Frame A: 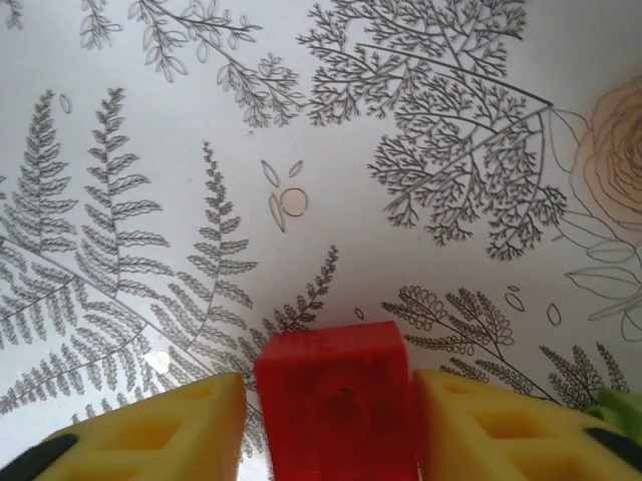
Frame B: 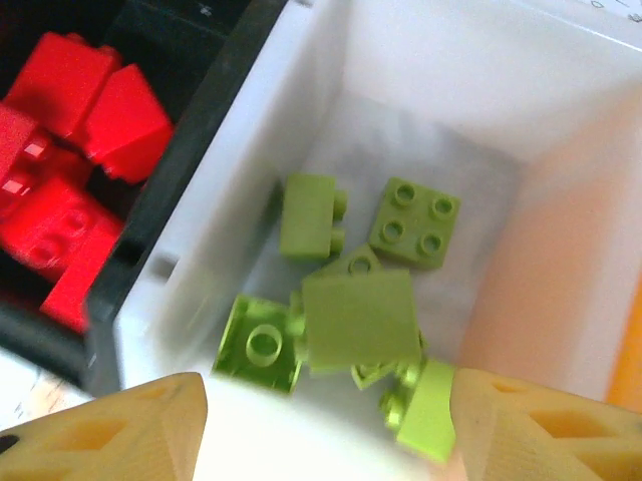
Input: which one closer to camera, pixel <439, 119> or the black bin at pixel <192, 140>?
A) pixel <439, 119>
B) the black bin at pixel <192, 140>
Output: B
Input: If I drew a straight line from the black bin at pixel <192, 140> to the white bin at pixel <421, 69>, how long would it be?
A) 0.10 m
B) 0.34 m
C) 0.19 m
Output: A
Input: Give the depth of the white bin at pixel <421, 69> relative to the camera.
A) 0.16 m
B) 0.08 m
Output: A
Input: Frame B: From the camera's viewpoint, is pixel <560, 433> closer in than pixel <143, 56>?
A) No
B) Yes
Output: B
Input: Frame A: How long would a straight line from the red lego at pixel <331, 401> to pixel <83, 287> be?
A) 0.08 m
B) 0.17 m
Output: A
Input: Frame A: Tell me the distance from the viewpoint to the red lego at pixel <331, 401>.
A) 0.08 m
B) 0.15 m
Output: A
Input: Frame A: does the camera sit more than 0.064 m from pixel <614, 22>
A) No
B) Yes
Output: B
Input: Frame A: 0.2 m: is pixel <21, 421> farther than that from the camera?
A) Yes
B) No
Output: B
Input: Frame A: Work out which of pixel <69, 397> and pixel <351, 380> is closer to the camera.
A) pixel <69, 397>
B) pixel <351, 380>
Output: B
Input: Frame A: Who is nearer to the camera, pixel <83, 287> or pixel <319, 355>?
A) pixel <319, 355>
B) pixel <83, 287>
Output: A
